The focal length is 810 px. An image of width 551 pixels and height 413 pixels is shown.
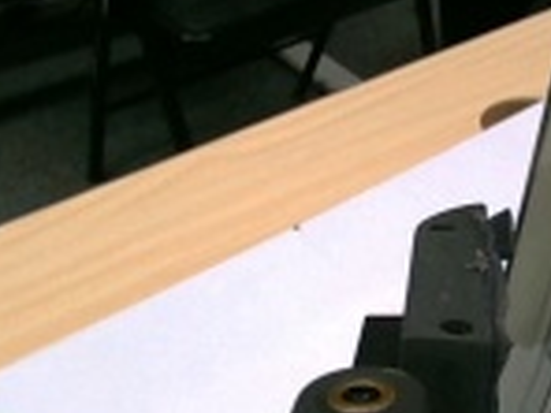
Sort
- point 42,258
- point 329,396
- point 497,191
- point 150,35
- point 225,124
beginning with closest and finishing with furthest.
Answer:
point 329,396 → point 497,191 → point 42,258 → point 150,35 → point 225,124

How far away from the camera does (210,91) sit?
1717mm

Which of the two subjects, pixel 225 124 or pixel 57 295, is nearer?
pixel 57 295

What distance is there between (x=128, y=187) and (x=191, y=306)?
0.110 meters

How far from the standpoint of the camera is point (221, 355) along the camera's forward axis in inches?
10.32

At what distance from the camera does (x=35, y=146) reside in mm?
1585

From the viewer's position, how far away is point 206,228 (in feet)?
1.146

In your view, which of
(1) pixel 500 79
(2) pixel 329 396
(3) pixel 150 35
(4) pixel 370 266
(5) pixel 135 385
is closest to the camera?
(2) pixel 329 396

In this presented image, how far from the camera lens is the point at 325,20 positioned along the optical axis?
3.591 ft

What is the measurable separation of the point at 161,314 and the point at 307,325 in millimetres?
48

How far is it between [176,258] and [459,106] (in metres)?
0.164

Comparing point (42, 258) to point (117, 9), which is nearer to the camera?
point (42, 258)

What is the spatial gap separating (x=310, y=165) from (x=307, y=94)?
130.7 centimetres

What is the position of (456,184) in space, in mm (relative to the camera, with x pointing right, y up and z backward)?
(71, 9, -318)

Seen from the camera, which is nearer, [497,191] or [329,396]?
[329,396]

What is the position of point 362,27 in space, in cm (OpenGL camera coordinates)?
(19.7, 39.2, -182.1)

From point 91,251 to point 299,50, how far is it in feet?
4.793

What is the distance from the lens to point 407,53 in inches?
67.82

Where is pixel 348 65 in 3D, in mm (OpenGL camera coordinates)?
(154, 291, -1708)

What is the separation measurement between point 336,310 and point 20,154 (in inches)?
54.42

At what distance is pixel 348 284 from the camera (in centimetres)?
28.0

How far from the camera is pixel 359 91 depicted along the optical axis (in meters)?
0.427

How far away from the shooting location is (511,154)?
0.328m
